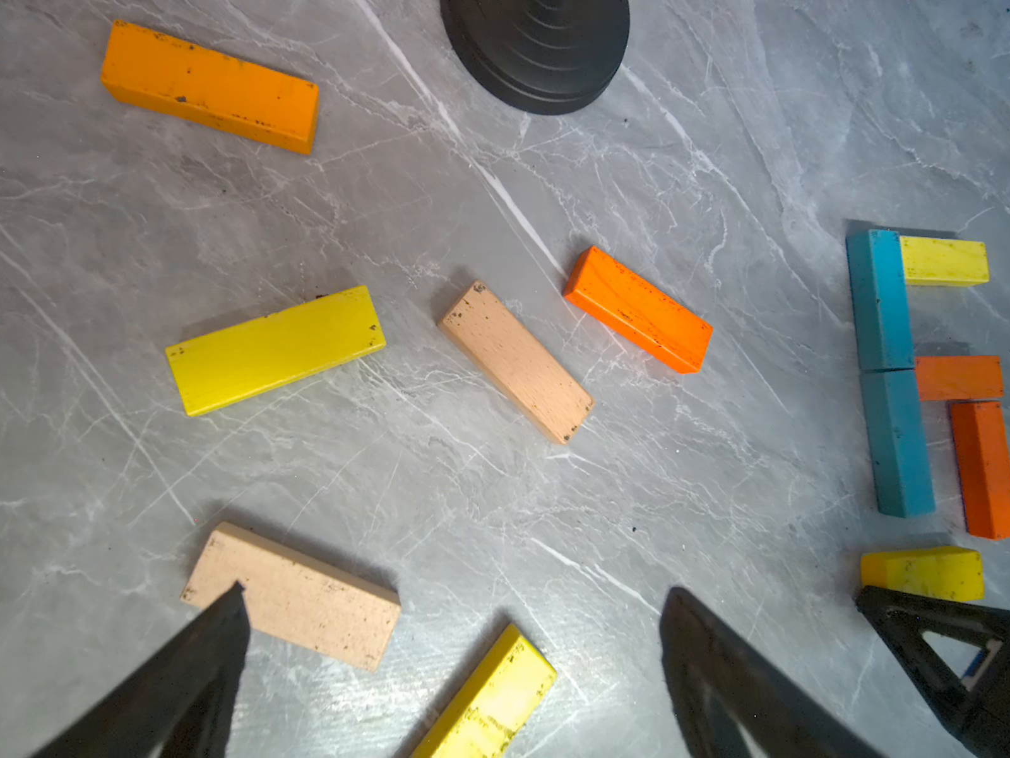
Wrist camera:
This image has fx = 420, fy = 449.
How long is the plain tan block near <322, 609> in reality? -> Roughly 8.8 cm.
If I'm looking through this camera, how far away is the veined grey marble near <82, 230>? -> Roughly 18.8 cm.
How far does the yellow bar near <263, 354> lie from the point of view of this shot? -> Roughly 18.9 cm.
